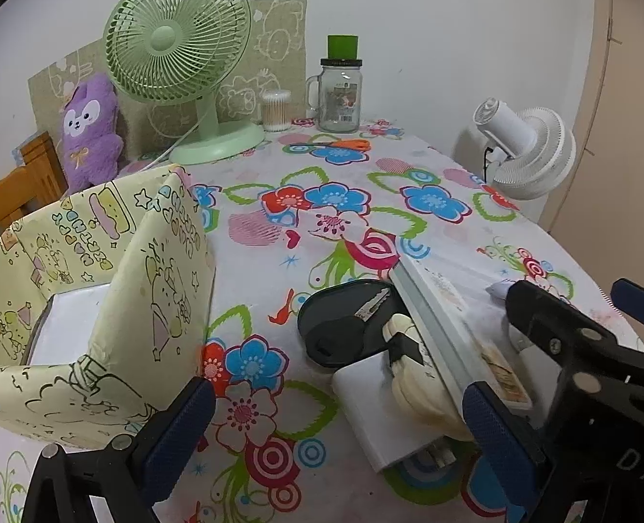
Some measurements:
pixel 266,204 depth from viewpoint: 30.4 cm
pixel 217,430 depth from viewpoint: 13.9 cm
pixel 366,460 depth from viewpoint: 12.7 cm
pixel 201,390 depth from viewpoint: 9.2 cm
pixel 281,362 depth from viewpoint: 17.3 cm
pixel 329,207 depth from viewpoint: 30.2 cm
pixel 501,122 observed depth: 54.7 cm
